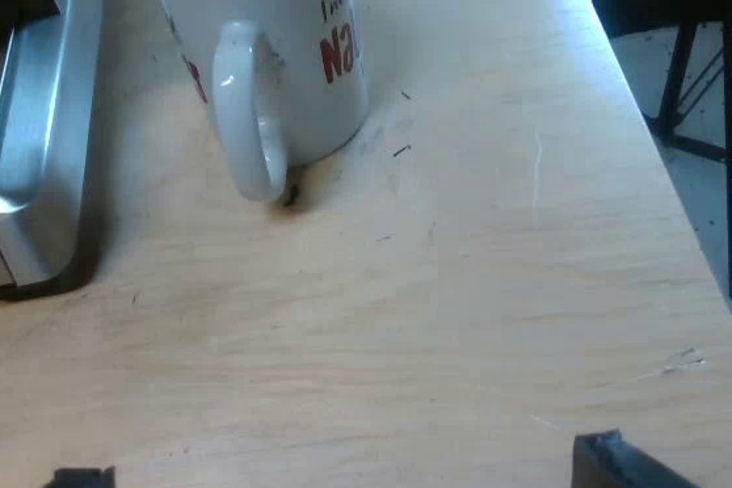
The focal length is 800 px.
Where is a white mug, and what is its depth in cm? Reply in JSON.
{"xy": [276, 66], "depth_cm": 33.1}
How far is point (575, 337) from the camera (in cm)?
31.2
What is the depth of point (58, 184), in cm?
34.7
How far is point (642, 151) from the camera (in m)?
0.356
